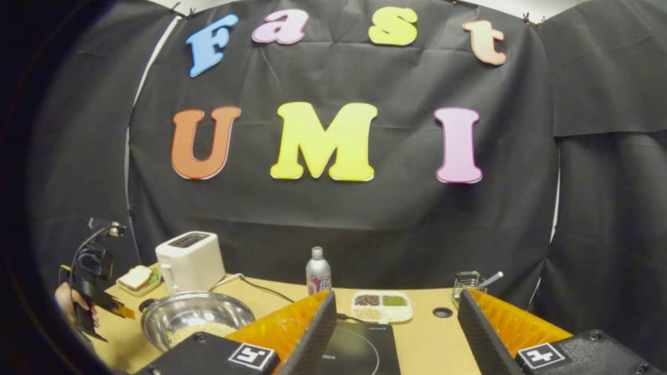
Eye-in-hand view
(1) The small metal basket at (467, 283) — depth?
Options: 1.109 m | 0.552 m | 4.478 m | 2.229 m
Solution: 0.552 m
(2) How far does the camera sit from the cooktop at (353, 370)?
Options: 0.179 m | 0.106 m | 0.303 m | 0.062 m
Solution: 0.303 m
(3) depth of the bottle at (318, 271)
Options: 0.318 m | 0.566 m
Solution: 0.566 m
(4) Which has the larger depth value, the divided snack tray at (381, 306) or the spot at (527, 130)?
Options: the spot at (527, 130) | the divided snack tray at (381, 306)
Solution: the spot at (527, 130)
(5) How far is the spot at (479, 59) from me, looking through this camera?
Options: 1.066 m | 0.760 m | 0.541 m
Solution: 0.760 m
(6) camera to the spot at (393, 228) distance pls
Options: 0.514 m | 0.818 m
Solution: 0.818 m
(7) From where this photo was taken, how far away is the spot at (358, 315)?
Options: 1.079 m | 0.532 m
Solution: 0.532 m
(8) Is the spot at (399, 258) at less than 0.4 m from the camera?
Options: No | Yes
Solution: No
